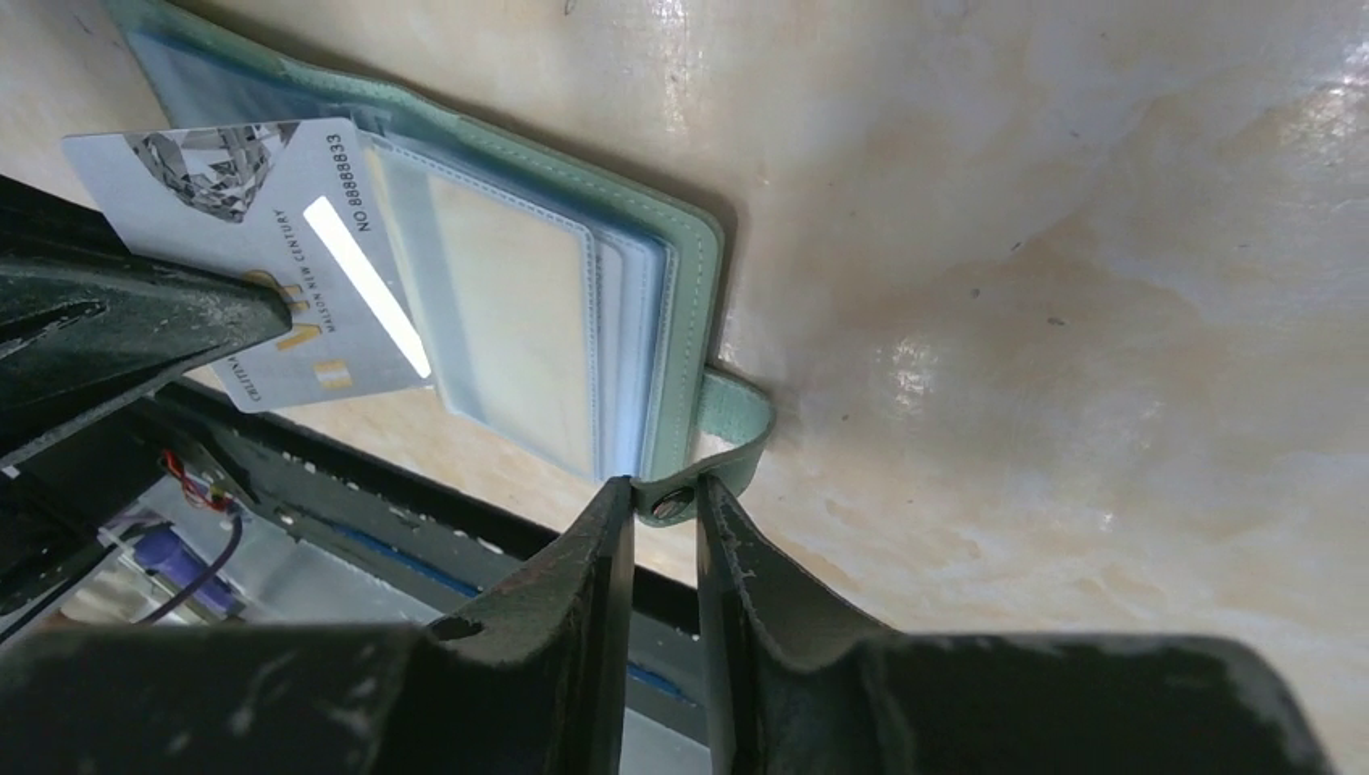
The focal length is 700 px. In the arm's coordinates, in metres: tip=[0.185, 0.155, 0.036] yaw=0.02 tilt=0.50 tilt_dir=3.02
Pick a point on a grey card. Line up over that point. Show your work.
Grey card: at (230, 201)
Where the gripper would land: (666, 488)
Error right in the image ≈ -0.105 m
Error up in the image ≈ 0.042 m
Image right, in the arm's axes = (cos(yaw), sin(yaw)) = (cos(0.02), sin(0.02)) = (1.000, 0.020)
Image up, in the arm's axes = (-sin(yaw), cos(yaw)) = (-0.020, 1.000)
Move = error right * image right + error up * image up = -0.105 * (1.000, 0.020) + 0.042 * (-0.020, 1.000) = (-0.106, 0.040) m
New position = tip + move = (0.185, 0.155) + (-0.106, 0.040) = (0.079, 0.195) m
Length of the move = sqrt((-0.106)^2 + 0.040^2) = 0.113 m
Lined up already (within 0.02 m)? 0.113 >= 0.02, so no
